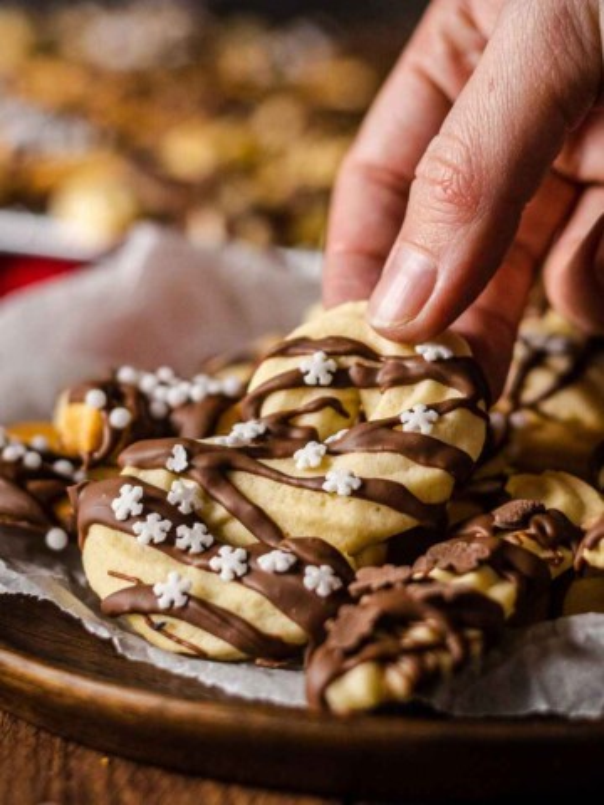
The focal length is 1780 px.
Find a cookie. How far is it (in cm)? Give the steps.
Location: (286, 492)
Opposite edges: (108, 612), (470, 361)
Apparent size = √((470 - 108)² + (612 - 361)²) = 441 px
Real size ≈ 7.0 cm
Distance from the camera = focal length · real size / apparent size = 1780 · 7.0 / 441 = 28.3 cm
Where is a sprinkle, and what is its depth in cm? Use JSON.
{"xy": [242, 433], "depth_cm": 29.5}
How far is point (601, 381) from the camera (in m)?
0.349
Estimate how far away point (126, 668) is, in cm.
27.7
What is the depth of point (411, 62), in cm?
37.2
